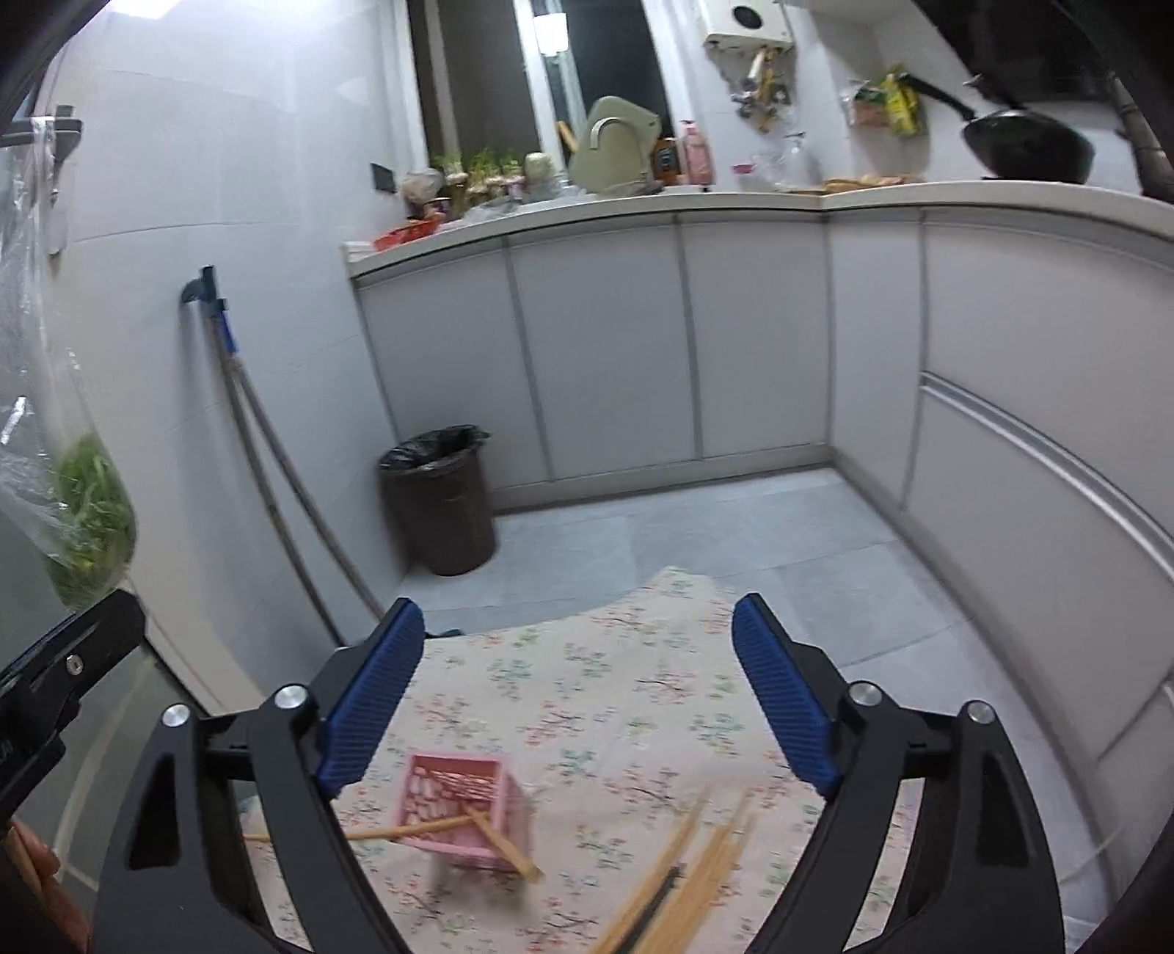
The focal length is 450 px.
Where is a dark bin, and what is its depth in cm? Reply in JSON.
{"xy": [434, 481], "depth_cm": 93.6}
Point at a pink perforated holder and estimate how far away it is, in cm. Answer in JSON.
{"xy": [438, 783], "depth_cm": 27.6}
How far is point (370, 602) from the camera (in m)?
0.643
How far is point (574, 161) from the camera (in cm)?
112.7
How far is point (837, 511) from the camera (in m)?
1.027
